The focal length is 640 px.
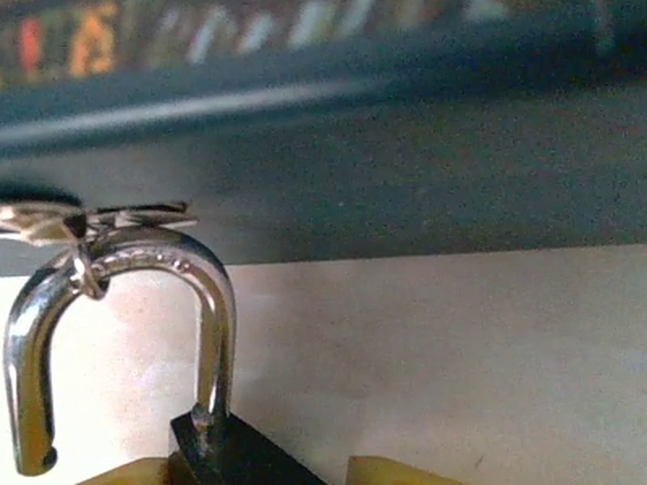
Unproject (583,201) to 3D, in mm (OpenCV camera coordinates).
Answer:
(27, -4, 69)

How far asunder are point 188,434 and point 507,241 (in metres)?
0.050

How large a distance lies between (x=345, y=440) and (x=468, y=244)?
3.5 cm

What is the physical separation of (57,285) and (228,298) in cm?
2.0

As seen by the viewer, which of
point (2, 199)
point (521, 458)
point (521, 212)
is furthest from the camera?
point (521, 458)

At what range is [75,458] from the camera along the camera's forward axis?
0.349 feet

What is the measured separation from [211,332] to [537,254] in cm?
5.0

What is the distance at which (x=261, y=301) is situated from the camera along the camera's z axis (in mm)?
104

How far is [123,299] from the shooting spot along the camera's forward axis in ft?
0.357

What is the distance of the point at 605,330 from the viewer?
0.094 meters

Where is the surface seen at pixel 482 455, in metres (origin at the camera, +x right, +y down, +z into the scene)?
(0.023, 0.031, 0.094)

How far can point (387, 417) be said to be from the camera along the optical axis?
0.098 metres

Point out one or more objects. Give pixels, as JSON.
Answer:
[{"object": "blue painted tin", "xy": [277, 147]}]

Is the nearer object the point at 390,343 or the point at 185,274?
the point at 185,274

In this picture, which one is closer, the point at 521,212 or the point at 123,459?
the point at 521,212

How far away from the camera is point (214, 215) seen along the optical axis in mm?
68

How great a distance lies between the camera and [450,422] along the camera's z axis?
96 millimetres

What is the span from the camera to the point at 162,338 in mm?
106
